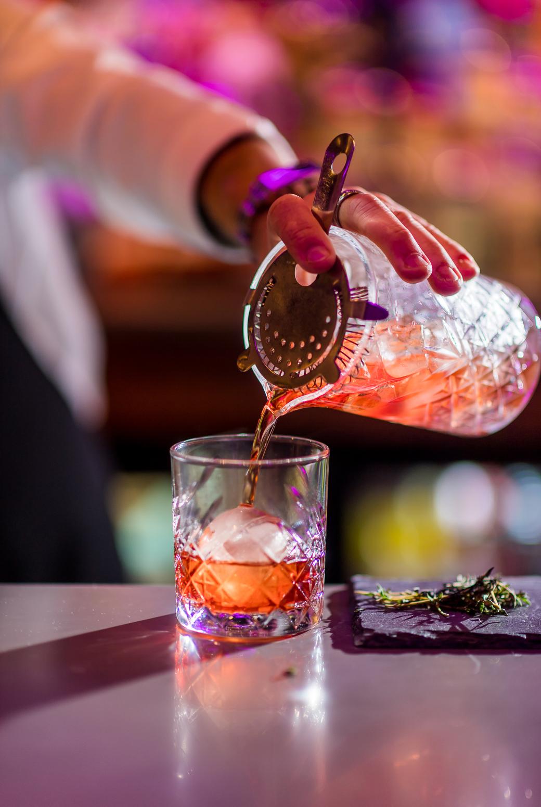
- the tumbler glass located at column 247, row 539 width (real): 8cm
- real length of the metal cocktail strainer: 13cm
